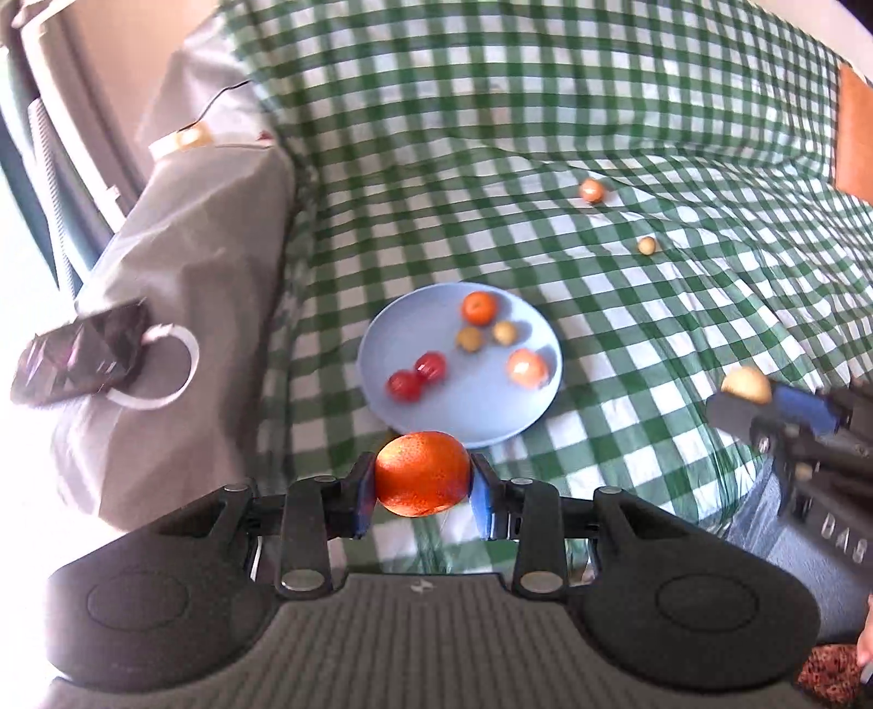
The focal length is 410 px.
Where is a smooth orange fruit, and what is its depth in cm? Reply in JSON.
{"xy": [525, 367], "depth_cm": 36.7}
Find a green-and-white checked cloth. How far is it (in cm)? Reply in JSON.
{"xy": [443, 131], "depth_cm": 59.7}
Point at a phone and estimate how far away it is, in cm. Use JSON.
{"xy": [89, 355], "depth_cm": 22.9}
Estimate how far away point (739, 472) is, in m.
0.30
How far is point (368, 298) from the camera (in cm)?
46.9
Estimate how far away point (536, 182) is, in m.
0.58
